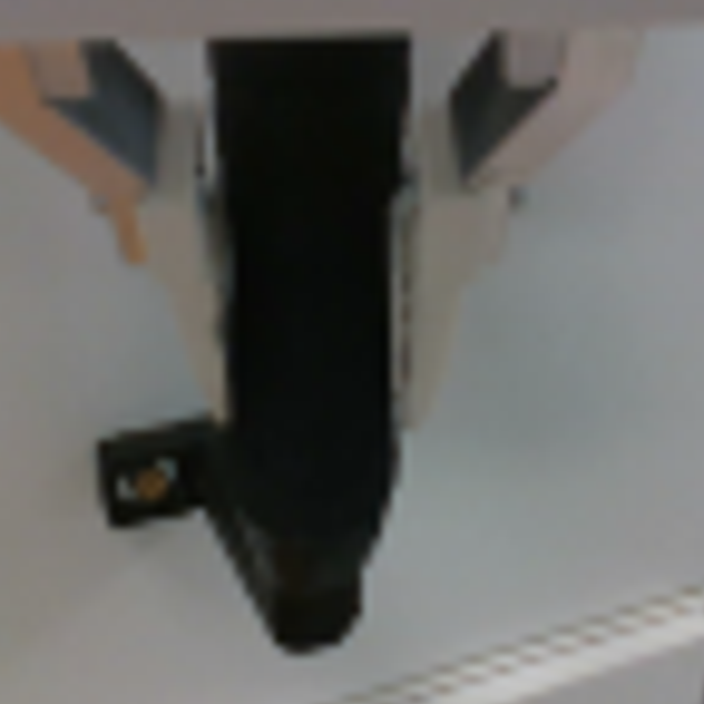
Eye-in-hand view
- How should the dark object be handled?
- Grip its sides gently but firmly.
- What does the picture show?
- A blurry view of two pale gripper fingers on either side of a long black object with a small square part sticking out to the left, above a plain grey surface with a pale strip at the lower right.
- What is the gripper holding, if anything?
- It appears to be holding a long black object between its two fingers.
- Please report the distance between the lens and the spot at pixel x=151, y=484.
- Roughly 22.7 centimeters
